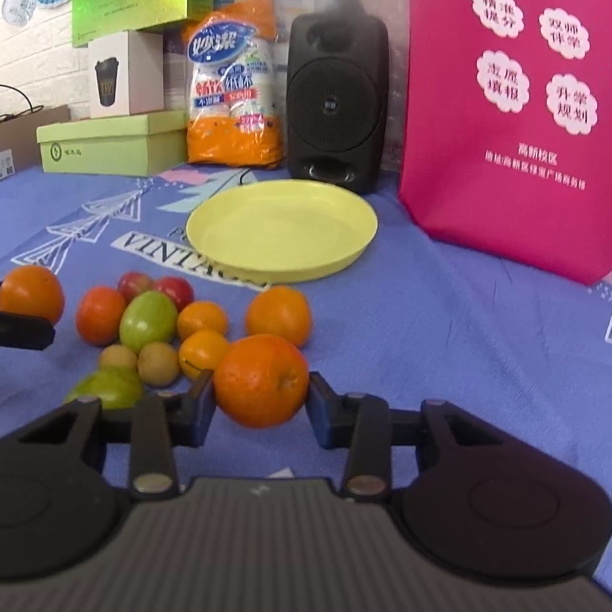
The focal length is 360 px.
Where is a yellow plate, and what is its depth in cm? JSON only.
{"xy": [278, 231], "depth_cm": 36.0}
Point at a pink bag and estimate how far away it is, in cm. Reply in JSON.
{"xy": [522, 149], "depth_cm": 28.4}
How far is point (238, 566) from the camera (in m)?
0.039
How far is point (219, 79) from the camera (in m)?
0.472
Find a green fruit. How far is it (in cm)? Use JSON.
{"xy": [147, 321], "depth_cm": 22.4}
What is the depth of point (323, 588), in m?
0.034
